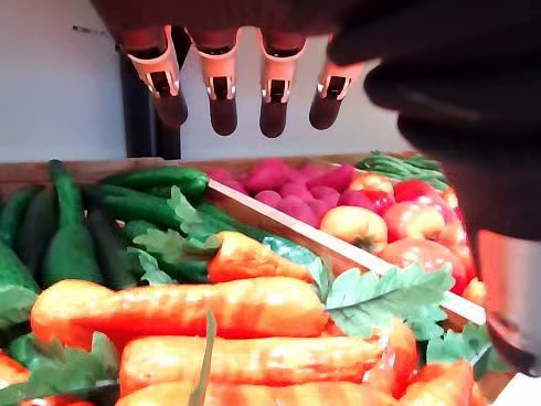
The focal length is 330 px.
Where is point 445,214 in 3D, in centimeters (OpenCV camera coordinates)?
(18.8, 1.3, 36.8)

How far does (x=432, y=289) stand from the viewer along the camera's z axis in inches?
7.99

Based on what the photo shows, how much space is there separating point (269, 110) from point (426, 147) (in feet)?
0.440

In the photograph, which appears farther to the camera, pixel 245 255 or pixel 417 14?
pixel 245 255

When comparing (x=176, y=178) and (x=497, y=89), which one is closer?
(x=497, y=89)

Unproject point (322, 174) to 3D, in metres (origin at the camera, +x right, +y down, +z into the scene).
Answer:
(0.079, -0.043, 0.515)

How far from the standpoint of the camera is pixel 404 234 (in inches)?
12.99

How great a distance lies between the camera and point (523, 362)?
89mm

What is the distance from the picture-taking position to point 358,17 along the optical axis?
5.9 centimetres

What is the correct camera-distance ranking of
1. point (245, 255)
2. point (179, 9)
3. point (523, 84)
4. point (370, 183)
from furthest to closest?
point (370, 183) → point (245, 255) → point (179, 9) → point (523, 84)

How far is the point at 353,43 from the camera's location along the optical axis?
0.064m

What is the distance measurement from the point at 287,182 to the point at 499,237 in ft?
1.355

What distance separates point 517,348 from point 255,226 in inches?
10.06

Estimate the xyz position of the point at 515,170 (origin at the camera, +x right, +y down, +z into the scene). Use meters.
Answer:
(0.041, -0.005, 0.058)

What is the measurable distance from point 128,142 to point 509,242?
0.600 metres

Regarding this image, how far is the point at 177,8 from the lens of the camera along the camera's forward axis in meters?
0.077

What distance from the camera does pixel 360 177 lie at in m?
0.492

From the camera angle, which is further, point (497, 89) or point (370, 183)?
point (370, 183)

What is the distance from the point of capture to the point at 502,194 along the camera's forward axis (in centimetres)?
6.4

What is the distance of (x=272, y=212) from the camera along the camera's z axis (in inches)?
13.26

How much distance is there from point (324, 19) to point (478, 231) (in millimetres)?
55

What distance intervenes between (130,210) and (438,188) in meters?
0.452

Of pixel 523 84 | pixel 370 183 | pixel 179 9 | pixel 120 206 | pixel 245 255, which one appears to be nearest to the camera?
pixel 523 84
